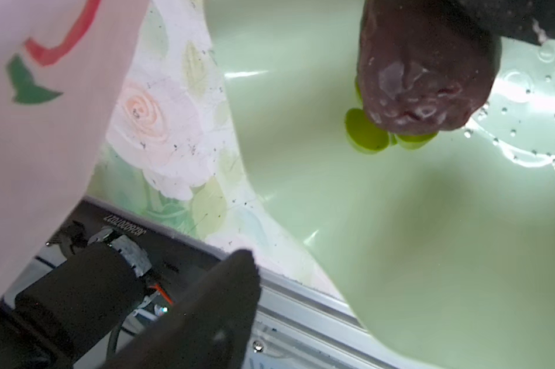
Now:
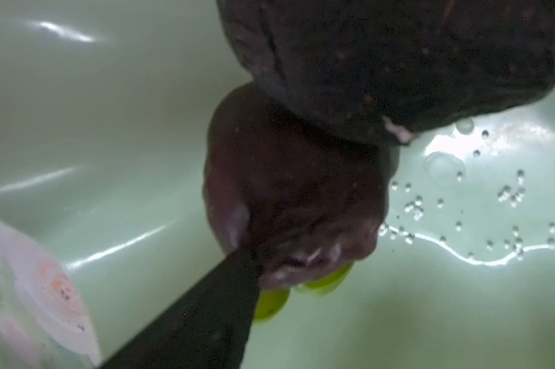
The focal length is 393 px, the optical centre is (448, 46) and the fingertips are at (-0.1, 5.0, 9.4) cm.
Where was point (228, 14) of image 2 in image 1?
out of view
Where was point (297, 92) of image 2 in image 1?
out of view
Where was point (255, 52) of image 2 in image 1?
out of view
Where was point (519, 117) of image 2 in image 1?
out of view
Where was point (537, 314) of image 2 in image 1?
out of view
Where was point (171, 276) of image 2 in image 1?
[294, 104]
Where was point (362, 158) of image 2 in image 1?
[484, 54]
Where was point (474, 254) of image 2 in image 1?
[518, 157]
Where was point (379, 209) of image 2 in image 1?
[484, 95]
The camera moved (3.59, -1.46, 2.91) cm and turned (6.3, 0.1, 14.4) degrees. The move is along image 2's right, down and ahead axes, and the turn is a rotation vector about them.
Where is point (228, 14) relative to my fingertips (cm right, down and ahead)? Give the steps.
In image 1: out of view, so can't triangulate
Depth by eye ≈ 8.0 cm
Right of the camera = (x - centre x) * depth / focal length = (228 - 448) * 8.0 / 393 = -4.5 cm
Down from the camera = (y - centre y) * depth / focal length = (14 - 46) * 8.0 / 393 = -0.7 cm
Offset = (right, down, depth) - fingertips = (-4.5, -0.7, 8.0) - (-0.1, 5.0, 9.4) = (-4.4, -5.7, -1.4) cm
Is that point where the fingertips would close? no
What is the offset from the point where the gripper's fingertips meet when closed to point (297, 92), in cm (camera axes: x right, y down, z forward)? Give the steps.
In image 1: out of view, so can't triangulate
Depth by eye ≈ 8.1 cm
Right of the camera = (x - centre x) * depth / focal length = (297 - 448) * 8.1 / 393 = -3.1 cm
Down from the camera = (y - centre y) * depth / focal length = (92 - 46) * 8.1 / 393 = 0.9 cm
Offset = (right, down, depth) - fingertips = (-3.1, 0.9, 8.1) - (-0.1, 5.0, 9.4) = (-3.0, -4.1, -1.3) cm
Is that point where the fingertips would close? no
